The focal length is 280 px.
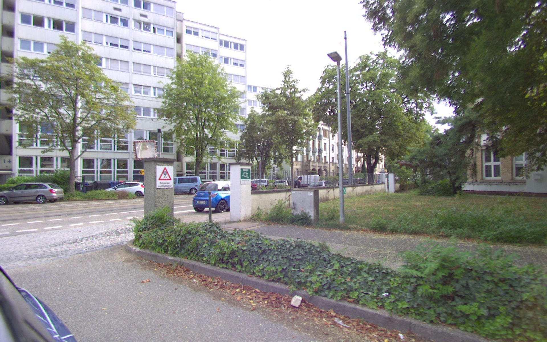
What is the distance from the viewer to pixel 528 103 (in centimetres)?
828

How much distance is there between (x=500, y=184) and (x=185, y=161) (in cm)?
3728

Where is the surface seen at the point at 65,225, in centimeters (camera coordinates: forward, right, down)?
(1041, -747, 196)

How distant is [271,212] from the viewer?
29.5ft

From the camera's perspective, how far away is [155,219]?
11154 millimetres

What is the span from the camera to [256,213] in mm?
9831

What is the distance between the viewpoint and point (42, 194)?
66.7ft

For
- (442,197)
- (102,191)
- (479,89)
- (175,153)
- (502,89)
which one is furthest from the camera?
(175,153)

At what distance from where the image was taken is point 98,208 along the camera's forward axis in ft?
52.4

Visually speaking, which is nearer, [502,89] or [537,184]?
[502,89]

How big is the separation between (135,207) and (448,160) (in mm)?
18772

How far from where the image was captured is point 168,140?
115 feet

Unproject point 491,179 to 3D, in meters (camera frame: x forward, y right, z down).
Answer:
(21.13, 16.51, 0.68)

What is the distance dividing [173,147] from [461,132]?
33161 millimetres

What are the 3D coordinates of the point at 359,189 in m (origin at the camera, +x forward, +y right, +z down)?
(18.65, 5.93, 1.24)

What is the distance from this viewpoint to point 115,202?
20705 mm

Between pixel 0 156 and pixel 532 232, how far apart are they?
41.4 metres

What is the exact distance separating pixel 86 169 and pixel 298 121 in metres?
28.1

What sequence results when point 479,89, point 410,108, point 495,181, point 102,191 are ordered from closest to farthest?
1. point 479,89
2. point 495,181
3. point 102,191
4. point 410,108

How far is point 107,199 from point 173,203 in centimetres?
1917

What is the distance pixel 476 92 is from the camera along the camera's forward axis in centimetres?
898

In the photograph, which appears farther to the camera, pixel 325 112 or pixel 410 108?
pixel 410 108

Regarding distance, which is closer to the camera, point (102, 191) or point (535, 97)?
point (535, 97)
